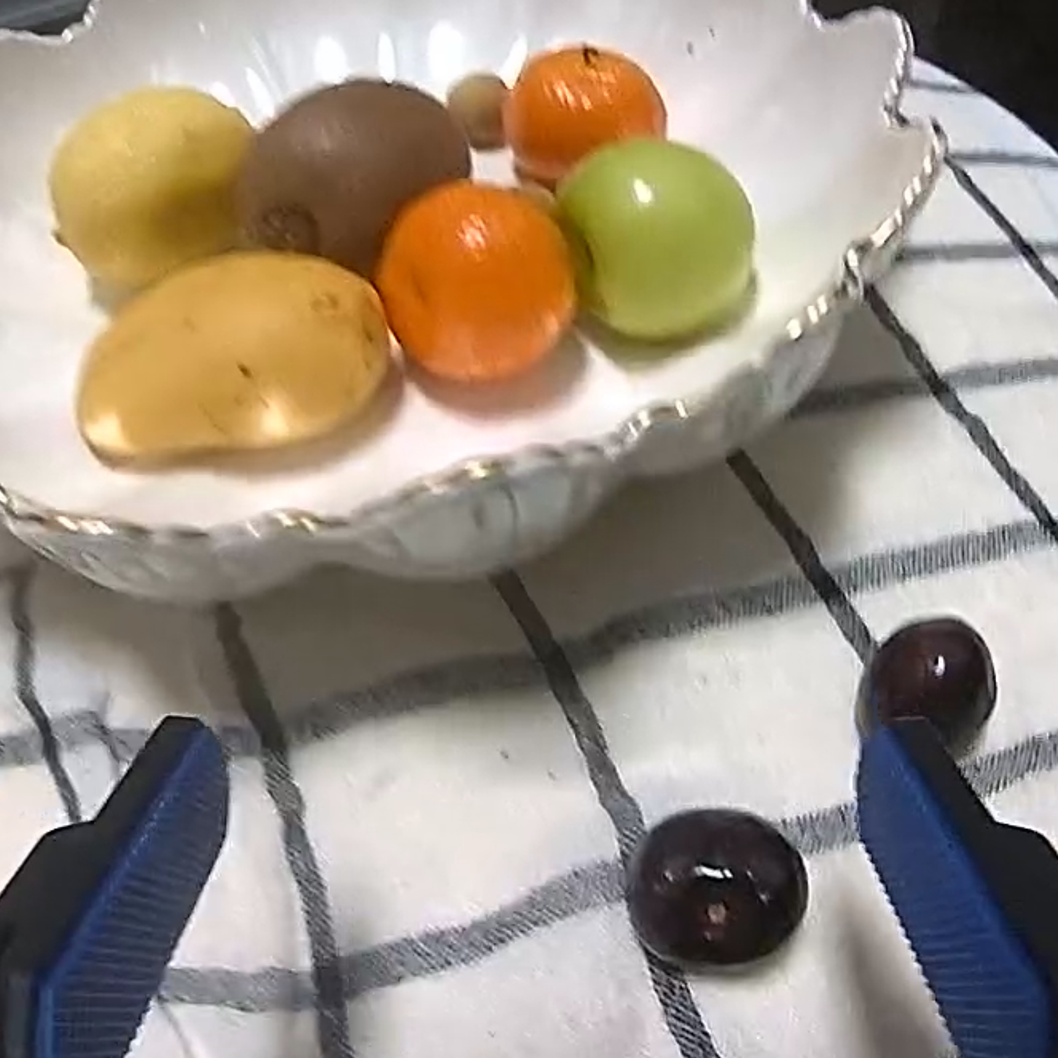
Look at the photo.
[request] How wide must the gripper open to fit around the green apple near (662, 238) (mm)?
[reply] 42 mm.
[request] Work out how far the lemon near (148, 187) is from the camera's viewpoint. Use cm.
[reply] 23.3 cm.
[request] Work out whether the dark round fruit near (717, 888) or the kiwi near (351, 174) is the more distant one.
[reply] The kiwi.
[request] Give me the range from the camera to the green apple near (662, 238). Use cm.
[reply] 21.4 cm.
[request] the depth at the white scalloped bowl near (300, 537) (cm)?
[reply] 14.7 cm.
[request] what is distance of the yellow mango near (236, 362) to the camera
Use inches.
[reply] 7.9 in.
